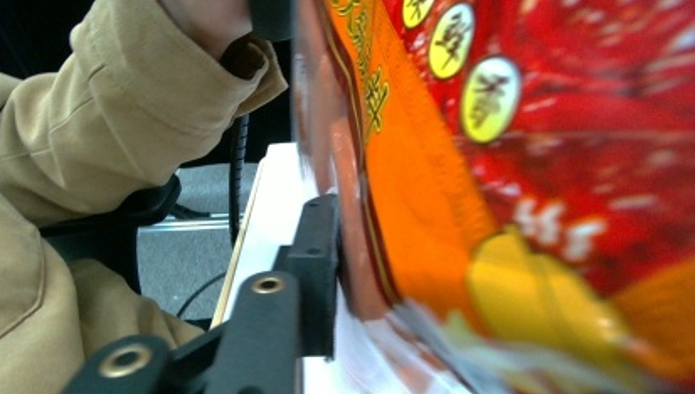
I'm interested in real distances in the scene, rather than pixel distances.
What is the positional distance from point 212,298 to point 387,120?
1178 millimetres

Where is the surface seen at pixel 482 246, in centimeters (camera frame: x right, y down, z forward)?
(2.0, 0.7, 5.4)

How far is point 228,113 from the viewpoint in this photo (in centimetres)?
26.5

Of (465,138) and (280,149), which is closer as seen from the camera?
(465,138)

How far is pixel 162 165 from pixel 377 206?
0.881ft

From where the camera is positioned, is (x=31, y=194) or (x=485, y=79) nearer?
(x=485, y=79)

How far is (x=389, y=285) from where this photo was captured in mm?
76

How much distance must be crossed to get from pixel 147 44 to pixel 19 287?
0.587 ft

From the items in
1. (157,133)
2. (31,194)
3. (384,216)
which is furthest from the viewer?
(31,194)

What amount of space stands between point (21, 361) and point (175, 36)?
20.7 centimetres

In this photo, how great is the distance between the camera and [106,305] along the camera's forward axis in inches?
12.62

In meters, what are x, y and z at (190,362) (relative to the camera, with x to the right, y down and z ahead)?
(-0.029, 0.030, 0.067)

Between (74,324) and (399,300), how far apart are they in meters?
0.270

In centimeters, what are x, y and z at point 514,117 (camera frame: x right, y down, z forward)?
(2.3, -1.1, 5.1)

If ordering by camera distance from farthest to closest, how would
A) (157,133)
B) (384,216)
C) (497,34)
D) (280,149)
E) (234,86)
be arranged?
1. (280,149)
2. (157,133)
3. (234,86)
4. (384,216)
5. (497,34)

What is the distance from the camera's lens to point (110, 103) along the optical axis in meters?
0.249

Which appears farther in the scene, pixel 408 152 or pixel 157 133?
pixel 157 133

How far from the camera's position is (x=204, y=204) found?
1.469 meters

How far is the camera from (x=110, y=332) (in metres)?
0.293

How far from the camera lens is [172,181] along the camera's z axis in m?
0.419

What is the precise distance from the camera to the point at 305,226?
0.098 m

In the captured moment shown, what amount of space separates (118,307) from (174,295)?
35.67 inches

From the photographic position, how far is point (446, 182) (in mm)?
60
